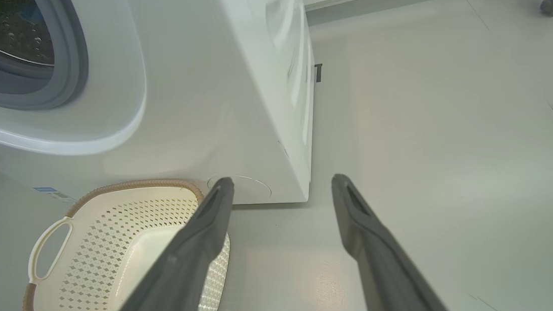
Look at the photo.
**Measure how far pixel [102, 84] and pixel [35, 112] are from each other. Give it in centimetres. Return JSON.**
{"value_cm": 14.6}

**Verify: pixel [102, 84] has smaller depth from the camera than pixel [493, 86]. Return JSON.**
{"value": true}

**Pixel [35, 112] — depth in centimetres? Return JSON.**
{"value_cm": 32.5}

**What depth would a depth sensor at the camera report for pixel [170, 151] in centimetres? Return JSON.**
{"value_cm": 33.3}

